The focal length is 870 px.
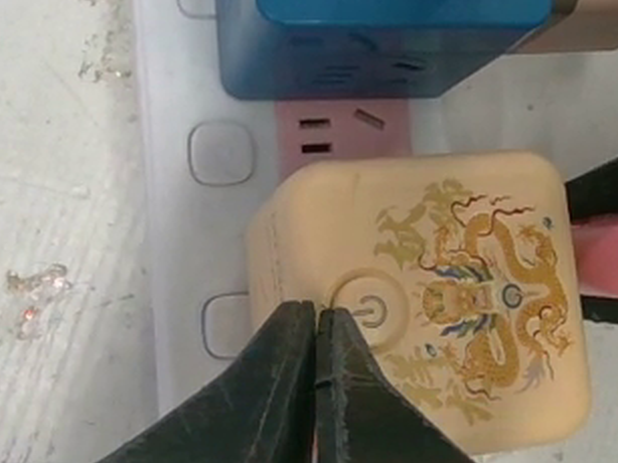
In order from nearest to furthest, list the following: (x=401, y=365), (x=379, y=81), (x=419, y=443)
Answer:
(x=419, y=443), (x=401, y=365), (x=379, y=81)

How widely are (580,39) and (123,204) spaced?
0.127m

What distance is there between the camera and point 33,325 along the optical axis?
0.757ft

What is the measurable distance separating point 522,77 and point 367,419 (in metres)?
0.190

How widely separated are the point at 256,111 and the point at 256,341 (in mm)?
106

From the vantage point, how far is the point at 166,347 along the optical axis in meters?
0.229

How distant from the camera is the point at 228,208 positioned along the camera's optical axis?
8.80 inches

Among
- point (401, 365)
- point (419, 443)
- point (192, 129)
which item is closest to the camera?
point (419, 443)

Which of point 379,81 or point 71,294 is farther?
point 71,294

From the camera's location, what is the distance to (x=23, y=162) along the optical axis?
23.4 cm

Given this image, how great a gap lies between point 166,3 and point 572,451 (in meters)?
0.171

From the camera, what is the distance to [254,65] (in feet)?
0.613

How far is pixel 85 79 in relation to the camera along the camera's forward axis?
9.40 inches

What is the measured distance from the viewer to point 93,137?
0.780 ft

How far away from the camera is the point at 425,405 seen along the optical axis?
0.506 ft

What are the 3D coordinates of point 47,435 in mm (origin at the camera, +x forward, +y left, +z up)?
(229, 67, -53)

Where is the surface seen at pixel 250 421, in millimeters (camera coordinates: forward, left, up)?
(93, 6, -20)

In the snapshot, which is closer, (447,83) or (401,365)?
(401,365)

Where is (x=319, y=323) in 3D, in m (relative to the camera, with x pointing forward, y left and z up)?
(0.144, -0.002, -0.015)

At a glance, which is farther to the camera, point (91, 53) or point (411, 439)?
point (91, 53)

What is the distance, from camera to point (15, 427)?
228mm

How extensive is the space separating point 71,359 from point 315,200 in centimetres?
10.6

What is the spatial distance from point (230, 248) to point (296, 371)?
108mm
